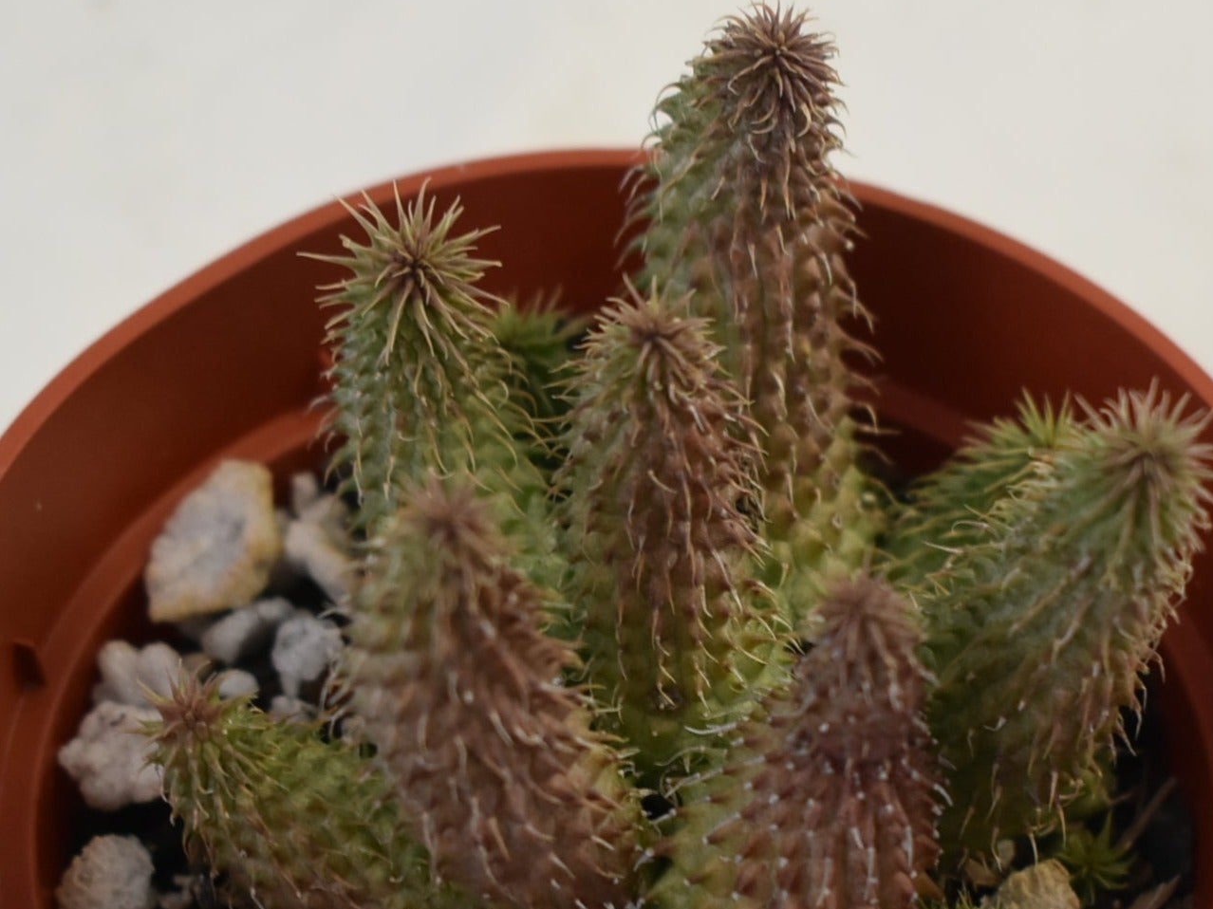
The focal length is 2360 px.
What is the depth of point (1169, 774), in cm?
18.5
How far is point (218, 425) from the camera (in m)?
0.194
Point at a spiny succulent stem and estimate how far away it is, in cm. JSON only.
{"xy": [808, 835], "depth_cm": 14.0}
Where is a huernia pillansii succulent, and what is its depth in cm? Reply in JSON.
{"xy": [707, 654], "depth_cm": 15.5}
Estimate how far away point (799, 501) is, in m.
0.167
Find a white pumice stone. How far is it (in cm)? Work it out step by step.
Location: (215, 546)
Edges: (164, 620), (267, 469)
Apparent span = √((267 - 164)² + (620 - 469)²) = 183 px
Physical span ≈ 1.5 cm
Depth = focal length × physical span / apparent span = 2360 × 1.5 / 183 = 19.3 cm
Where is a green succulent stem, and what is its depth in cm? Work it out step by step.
Location: (770, 275)
Edges: (726, 20), (818, 594)
Apparent span = √((818 - 726)² + (594 - 20)²) = 581 px
Physical span ≈ 3.9 cm
Depth = focal length × physical span / apparent span = 2360 × 3.9 / 581 = 15.8 cm
